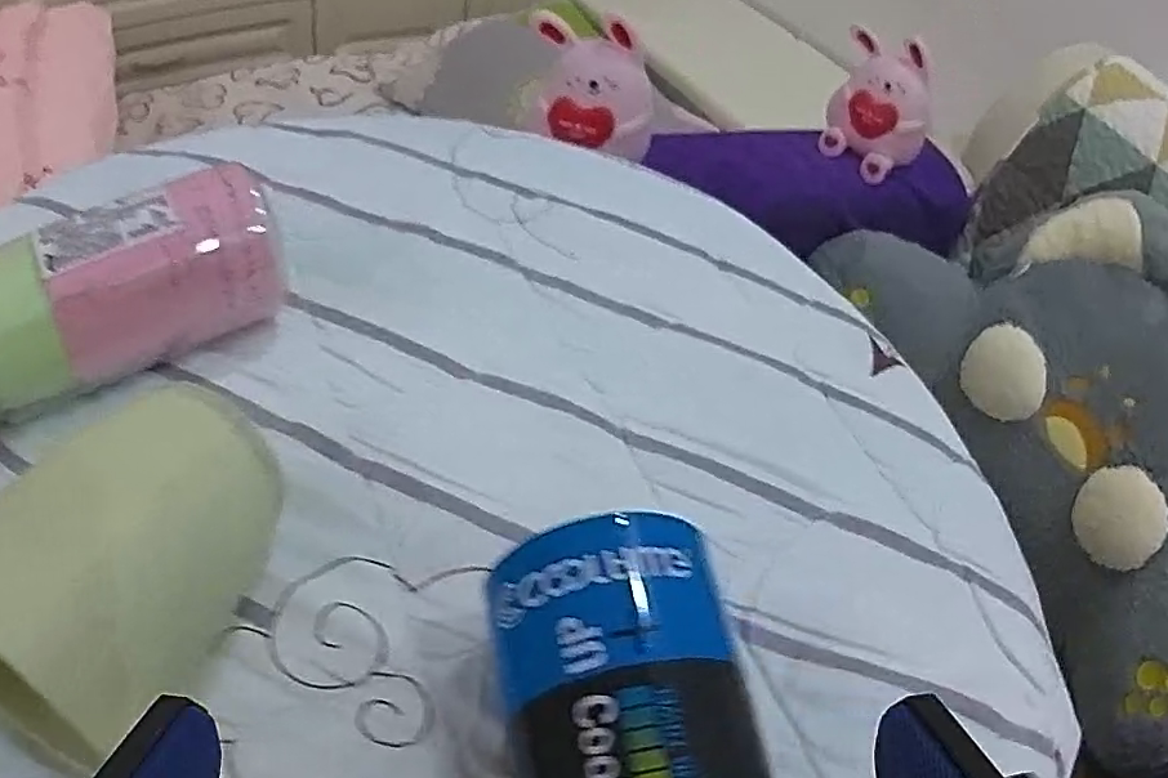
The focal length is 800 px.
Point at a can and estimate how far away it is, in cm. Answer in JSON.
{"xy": [634, 740], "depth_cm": 16.7}
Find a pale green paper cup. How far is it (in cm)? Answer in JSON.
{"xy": [90, 594], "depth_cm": 16.8}
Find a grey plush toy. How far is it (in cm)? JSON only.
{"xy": [1142, 443], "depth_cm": 55.8}
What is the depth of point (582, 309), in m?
0.342
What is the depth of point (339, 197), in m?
0.375
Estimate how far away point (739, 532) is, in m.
0.278
